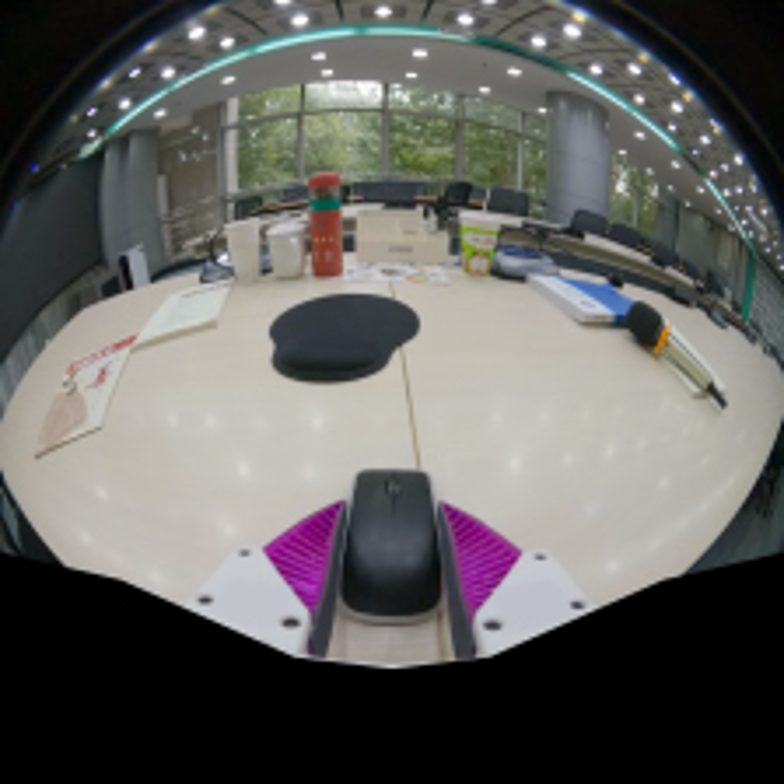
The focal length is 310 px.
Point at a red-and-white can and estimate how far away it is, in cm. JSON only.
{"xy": [327, 239], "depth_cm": 54.0}
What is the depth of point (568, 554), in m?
0.167
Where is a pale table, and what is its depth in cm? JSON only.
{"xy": [526, 421], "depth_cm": 27.4}
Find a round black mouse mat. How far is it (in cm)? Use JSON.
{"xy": [344, 334], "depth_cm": 38.3}
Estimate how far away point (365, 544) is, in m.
0.129
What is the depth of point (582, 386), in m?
0.319
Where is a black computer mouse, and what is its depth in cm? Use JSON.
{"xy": [390, 533], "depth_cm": 13.4}
